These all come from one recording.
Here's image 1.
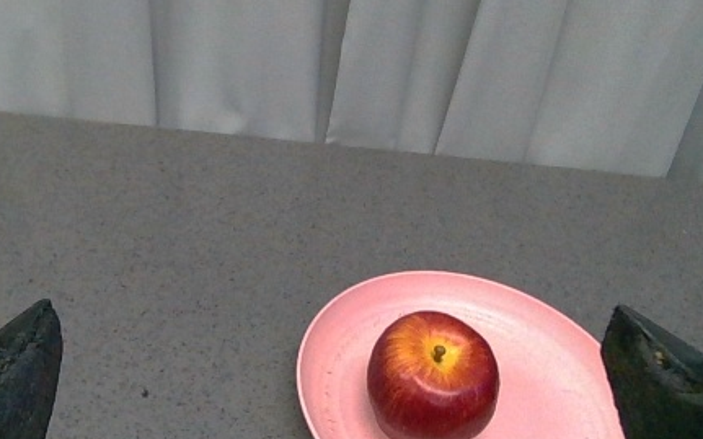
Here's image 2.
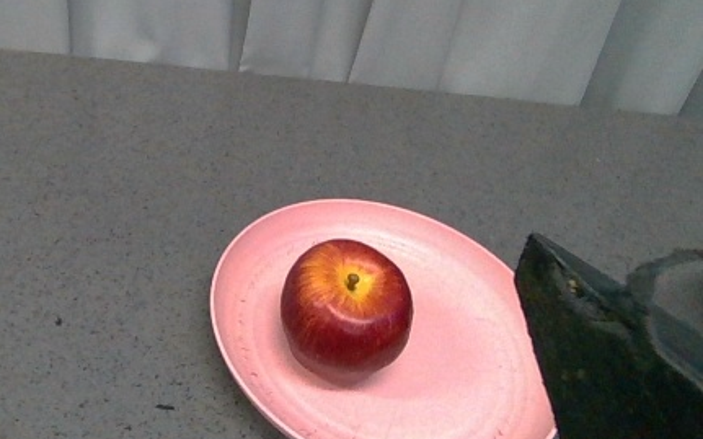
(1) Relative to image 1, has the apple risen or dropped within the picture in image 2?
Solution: Risen.
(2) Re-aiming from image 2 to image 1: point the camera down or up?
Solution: Up.
